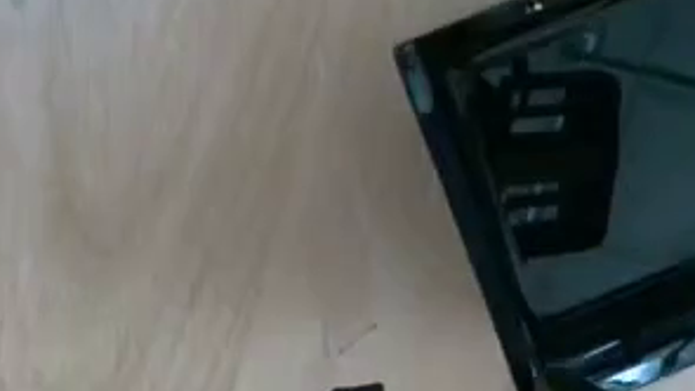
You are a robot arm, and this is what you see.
Distance of the flat square plate located at 656,128 from the lens in mm?
110 mm
What is the depth value of pixel 597,326 in mm?
115 mm
How far apart are the flat square plate located at 656,128 and pixel 385,137 in real space, point to point in mm?
40 mm
Distance of pixel 500,234 relative to pixel 57,309 in mm?
70 mm
What's the distance between pixel 670,312 and pixel 385,281 in mm?
45 mm
Judge whether pixel 670,312 lies more than 170 mm away from the camera.
No
